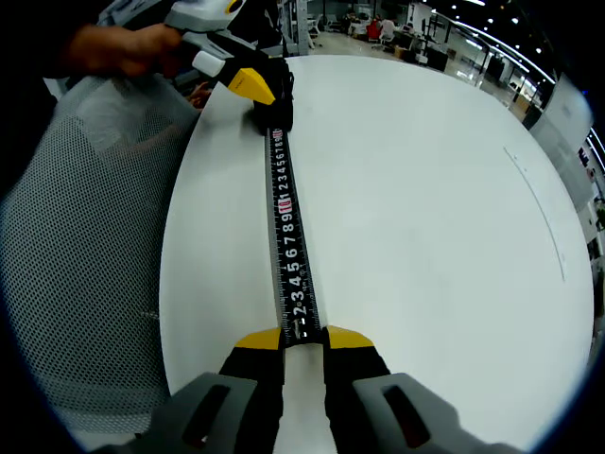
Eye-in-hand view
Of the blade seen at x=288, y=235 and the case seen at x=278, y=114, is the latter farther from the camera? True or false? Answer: true
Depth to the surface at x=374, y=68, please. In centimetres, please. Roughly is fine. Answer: 35 centimetres
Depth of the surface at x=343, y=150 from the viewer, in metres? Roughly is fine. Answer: 0.20 metres
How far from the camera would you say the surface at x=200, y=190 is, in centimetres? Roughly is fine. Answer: 18 centimetres
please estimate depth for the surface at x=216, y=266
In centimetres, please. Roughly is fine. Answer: 15 centimetres
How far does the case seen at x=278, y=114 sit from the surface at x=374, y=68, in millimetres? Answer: 381 millimetres
